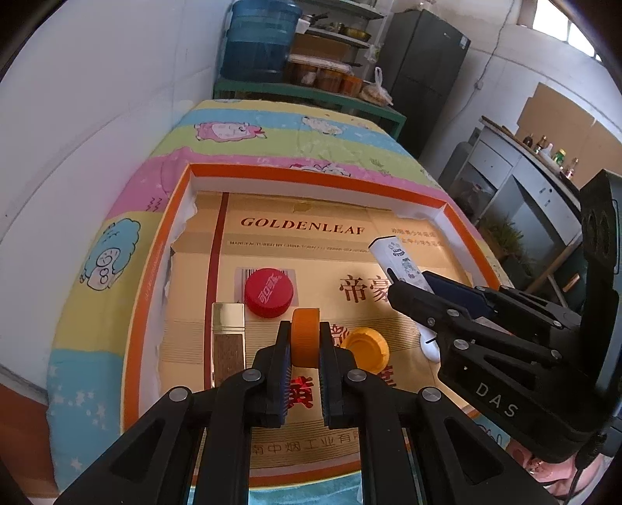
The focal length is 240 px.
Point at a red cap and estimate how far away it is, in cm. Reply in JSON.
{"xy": [268, 290], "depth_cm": 14.3}
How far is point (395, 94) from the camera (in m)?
1.47
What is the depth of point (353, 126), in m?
0.51
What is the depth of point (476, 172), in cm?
112.8
